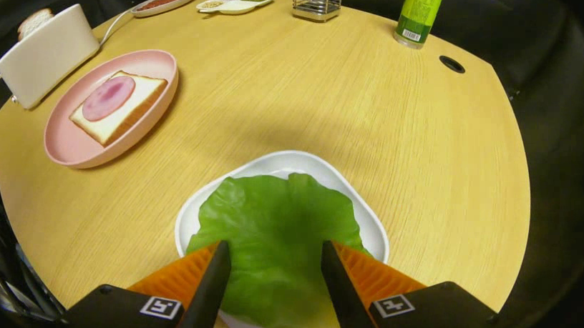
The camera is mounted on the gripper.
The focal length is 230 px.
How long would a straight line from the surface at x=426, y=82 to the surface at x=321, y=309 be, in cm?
34.2 centimetres

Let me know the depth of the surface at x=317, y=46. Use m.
0.315 metres

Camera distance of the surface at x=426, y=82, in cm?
28.5 centimetres

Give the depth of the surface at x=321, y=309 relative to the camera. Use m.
0.125 metres

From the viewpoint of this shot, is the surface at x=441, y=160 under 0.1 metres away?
no

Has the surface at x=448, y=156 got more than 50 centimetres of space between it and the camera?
no

